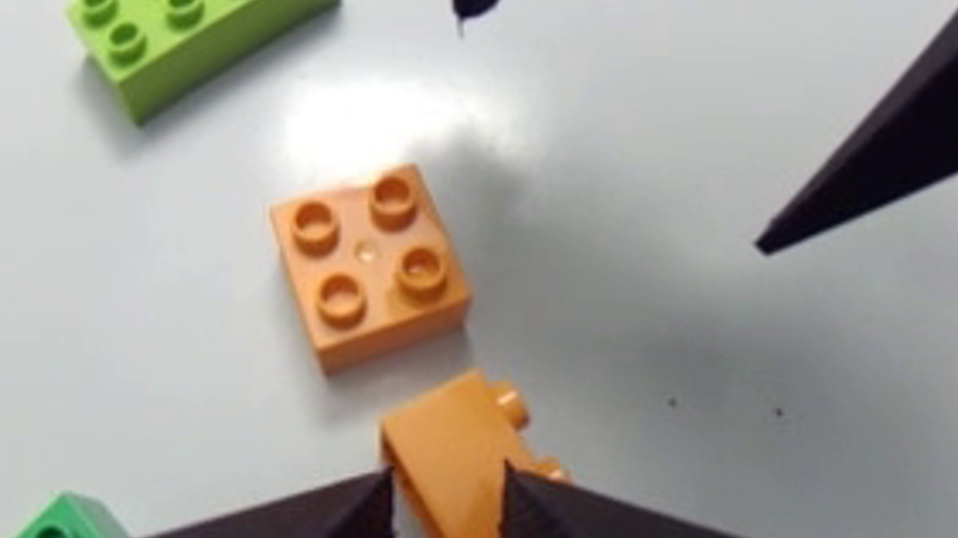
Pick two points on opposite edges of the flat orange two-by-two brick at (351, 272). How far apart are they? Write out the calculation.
Physical size ≈ 3.1 cm
Edge pixels: (290, 293), (448, 241)
Size in pixels = sqrt((448 - 290)^2 + (293 - 241)^2) = 166 px
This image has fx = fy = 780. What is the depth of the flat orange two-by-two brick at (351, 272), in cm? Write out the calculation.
Depth = focal length * physical size / size in pixels = 780 * 3.1 / 166 = 14.6 cm
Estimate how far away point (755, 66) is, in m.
0.20
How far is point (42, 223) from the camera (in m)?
0.17
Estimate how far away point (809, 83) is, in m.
0.20
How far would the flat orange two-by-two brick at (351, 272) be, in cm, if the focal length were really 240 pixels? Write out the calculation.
Depth = focal length * physical size / size in pixels = 240 * 3.1 / 166 = 4.5 cm
